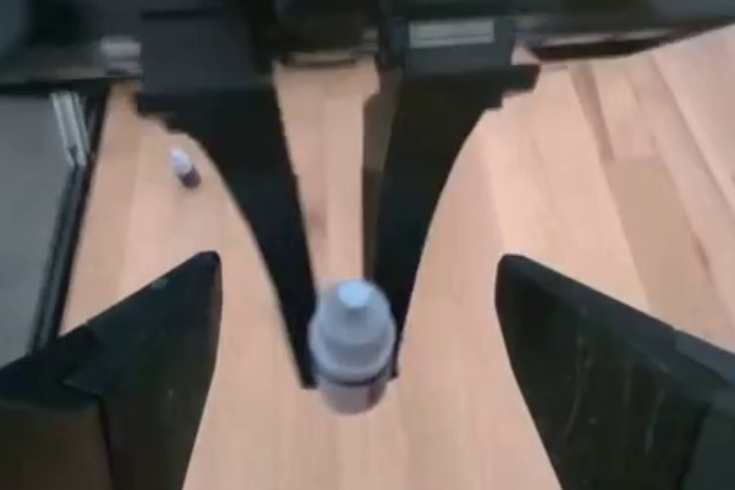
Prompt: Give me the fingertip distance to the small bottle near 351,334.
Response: 0.008 m

